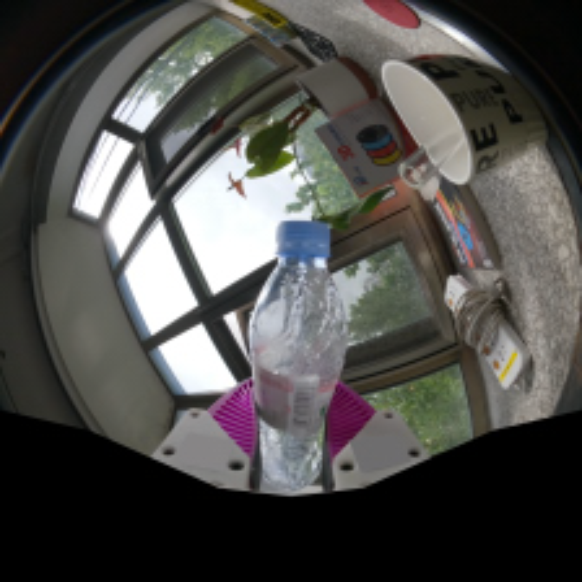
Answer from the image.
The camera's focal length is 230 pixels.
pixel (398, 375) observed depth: 0.830 m.
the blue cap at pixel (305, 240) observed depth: 0.103 m.
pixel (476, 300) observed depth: 0.332 m.
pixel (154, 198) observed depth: 1.066 m.
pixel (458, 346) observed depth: 0.665 m.
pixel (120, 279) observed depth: 1.640 m.
